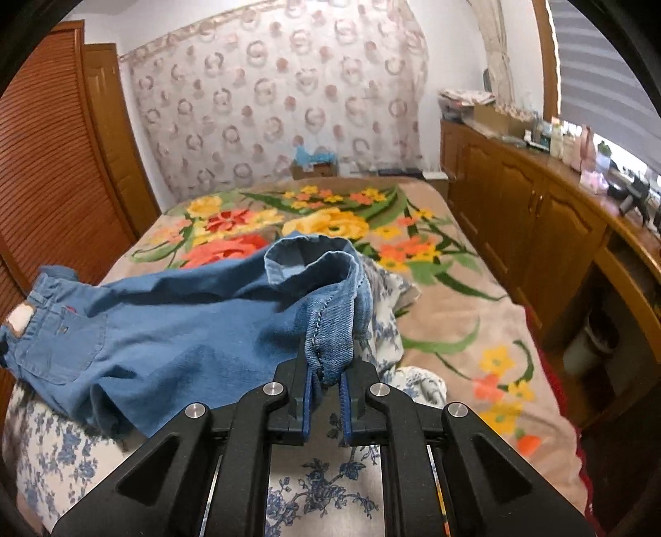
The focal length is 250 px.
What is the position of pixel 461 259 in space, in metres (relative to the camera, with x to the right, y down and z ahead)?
(0.398, -0.042, 0.663)

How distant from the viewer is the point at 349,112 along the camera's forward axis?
1.53m

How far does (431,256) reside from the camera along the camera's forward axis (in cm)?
69.0

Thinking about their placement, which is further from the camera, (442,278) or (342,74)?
(342,74)

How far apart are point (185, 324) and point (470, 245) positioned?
0.82m

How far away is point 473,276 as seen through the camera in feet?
1.99

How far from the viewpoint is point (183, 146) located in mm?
1625

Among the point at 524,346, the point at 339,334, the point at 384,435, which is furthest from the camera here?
the point at 524,346

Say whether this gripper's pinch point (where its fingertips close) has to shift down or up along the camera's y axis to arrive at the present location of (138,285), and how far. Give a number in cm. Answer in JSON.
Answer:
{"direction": "up", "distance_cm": 2.3}

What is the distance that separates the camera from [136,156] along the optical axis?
154.3cm

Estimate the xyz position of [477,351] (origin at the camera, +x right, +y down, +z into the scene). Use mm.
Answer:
(319, 160, 441)

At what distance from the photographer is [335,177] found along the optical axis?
124.8cm

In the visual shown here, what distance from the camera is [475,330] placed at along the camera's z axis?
18.92 inches

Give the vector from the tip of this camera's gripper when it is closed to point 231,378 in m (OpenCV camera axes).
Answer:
(-0.063, 0.034, 0.024)

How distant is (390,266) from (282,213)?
0.54 m

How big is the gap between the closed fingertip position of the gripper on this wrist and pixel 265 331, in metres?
0.06

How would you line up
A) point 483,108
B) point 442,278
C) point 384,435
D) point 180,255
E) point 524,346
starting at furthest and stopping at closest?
point 483,108 > point 180,255 > point 442,278 > point 524,346 > point 384,435

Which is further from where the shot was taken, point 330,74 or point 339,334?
point 330,74

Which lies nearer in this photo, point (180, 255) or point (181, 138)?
point (180, 255)

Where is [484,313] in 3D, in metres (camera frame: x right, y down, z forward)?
(0.378, 0.092, 0.508)

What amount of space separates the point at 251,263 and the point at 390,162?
5.926ft

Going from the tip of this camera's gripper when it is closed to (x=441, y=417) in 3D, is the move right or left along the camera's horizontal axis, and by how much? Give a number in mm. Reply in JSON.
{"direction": "right", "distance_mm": 36}

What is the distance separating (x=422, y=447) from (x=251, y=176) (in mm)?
2063

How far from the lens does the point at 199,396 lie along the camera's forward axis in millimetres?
146

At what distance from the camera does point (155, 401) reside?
0.467ft

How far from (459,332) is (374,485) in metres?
0.44

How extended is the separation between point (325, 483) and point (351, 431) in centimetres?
12.2
